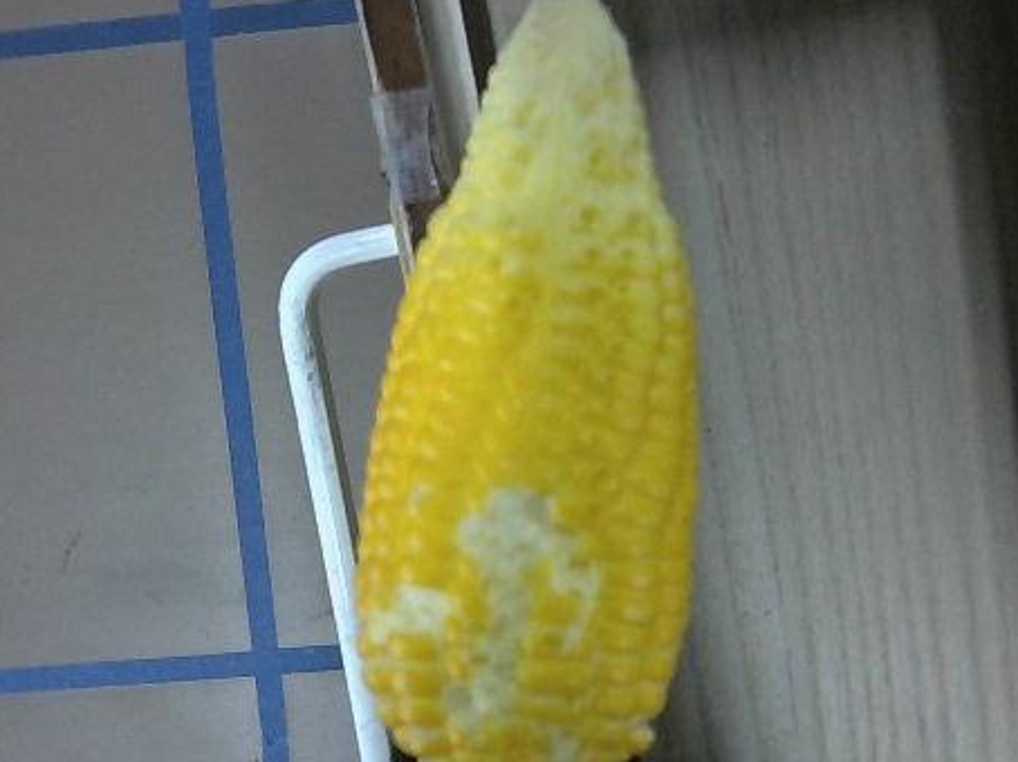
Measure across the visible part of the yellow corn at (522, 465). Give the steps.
Actual size ~ 4.4 cm
Endpoints: (371, 454), (696, 479)
Size in pixels = sqrt((696 - 371)**2 + (479 - 454)**2) = 326 px
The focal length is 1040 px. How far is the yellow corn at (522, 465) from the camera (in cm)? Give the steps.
Depth = focal length * actual size / size in pixels = 1040 * 4.4 / 326 = 14.0 cm
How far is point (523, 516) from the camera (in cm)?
13.1
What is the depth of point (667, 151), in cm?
26.7
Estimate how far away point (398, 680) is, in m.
0.135
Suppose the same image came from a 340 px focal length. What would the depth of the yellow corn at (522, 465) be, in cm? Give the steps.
Depth = focal length * actual size / size in pixels = 340 * 4.4 / 326 = 4.6 cm
